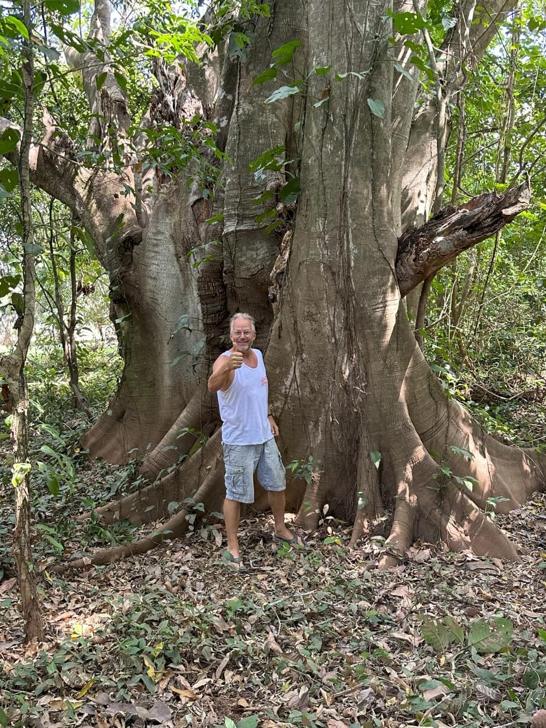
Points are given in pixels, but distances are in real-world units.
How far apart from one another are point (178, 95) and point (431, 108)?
2356 millimetres

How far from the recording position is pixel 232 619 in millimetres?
3176

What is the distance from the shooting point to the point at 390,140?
4358 mm

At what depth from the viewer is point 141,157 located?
589cm

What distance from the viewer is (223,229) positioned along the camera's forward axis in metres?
5.08

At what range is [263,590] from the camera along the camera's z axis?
3.56m

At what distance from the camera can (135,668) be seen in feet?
9.27

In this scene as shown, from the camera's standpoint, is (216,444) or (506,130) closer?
(216,444)

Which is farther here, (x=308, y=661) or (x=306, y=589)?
(x=306, y=589)

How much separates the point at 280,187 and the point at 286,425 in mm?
1731

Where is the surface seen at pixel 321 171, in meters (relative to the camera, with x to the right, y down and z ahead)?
(0.33, -1.31, 4.30)

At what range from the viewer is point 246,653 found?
291 centimetres

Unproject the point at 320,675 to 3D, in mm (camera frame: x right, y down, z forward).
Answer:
(212, 1390, 2759)

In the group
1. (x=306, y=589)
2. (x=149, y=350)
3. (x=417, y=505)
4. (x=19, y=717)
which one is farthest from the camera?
(x=149, y=350)

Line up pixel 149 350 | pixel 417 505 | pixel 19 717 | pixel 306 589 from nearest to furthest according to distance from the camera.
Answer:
pixel 19 717, pixel 306 589, pixel 417 505, pixel 149 350

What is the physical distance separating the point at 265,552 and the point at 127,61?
11.7 ft

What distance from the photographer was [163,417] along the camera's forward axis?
5928 millimetres

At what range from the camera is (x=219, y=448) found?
477cm

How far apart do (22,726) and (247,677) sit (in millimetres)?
946

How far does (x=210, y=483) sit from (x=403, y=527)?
1.43m

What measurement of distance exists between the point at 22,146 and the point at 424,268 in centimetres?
262

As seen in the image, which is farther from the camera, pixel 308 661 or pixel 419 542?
pixel 419 542

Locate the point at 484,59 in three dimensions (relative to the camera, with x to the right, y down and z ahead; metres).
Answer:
(2.44, -3.50, 7.30)
